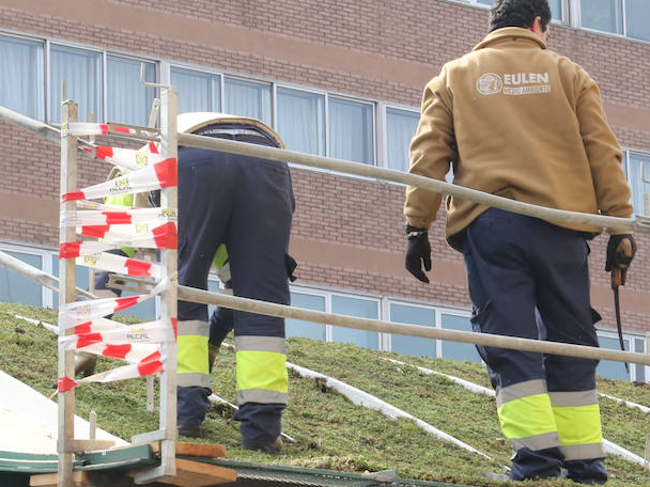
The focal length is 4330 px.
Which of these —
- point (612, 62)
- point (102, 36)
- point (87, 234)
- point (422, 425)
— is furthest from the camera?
point (612, 62)

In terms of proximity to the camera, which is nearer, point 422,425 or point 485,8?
point 422,425

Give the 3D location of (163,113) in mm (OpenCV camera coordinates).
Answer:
(-605, -485, 16197)

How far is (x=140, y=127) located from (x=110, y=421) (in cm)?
345

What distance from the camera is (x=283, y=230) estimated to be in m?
20.4

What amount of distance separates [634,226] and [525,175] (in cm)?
90

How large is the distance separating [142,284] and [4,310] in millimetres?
9143

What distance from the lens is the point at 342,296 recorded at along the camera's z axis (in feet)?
233

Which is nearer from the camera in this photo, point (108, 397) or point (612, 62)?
point (108, 397)

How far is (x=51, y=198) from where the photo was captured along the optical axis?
216 ft

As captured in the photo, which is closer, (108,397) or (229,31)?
(108,397)

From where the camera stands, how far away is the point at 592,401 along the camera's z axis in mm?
20642

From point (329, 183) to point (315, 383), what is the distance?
46.1 meters

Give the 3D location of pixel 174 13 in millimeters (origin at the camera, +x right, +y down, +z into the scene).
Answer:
(-2386, -3659, 68856)

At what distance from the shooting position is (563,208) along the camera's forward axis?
20.7m

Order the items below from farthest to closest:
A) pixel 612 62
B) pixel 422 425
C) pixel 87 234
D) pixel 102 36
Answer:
pixel 612 62 > pixel 102 36 > pixel 422 425 > pixel 87 234

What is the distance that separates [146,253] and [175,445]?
920 cm

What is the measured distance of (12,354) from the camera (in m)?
22.8

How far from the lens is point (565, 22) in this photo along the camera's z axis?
78229 millimetres

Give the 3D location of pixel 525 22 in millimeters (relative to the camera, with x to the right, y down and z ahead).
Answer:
(984, -1084, 21262)

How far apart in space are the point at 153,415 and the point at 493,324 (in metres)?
1.67

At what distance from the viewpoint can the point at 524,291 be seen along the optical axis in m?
20.5

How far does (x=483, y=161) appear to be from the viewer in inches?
817
